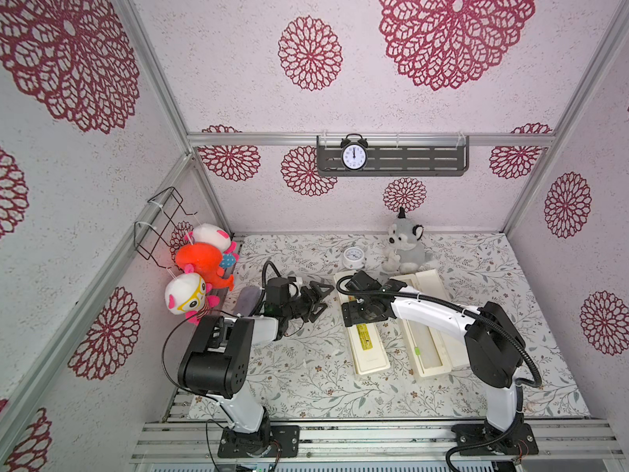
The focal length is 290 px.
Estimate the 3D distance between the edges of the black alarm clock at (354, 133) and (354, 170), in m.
0.12
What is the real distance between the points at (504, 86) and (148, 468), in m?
1.40
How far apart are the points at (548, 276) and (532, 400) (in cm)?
43.5
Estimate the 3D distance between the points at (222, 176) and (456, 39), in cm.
84.8
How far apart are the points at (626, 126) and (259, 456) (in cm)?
122.3
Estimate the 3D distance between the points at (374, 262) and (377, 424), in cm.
56.5
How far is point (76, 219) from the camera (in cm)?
59.3
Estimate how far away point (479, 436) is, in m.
0.76
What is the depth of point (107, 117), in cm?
66.4
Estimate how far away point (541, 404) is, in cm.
82.1
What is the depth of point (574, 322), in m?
0.91
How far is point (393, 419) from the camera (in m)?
0.81
